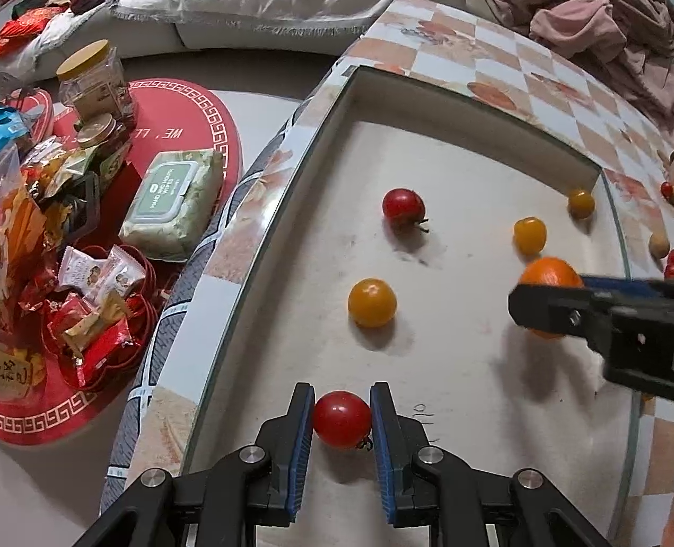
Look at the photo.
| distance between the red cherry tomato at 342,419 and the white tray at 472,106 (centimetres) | 22.0 |
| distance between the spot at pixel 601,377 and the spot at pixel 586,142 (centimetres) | 26.2 |
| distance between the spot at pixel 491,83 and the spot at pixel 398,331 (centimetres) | 29.8 |
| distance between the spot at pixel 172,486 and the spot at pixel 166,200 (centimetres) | 35.0 |
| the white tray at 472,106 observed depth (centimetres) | 20.0 |
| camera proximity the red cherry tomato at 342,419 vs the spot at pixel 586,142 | red cherry tomato at 342,419 |
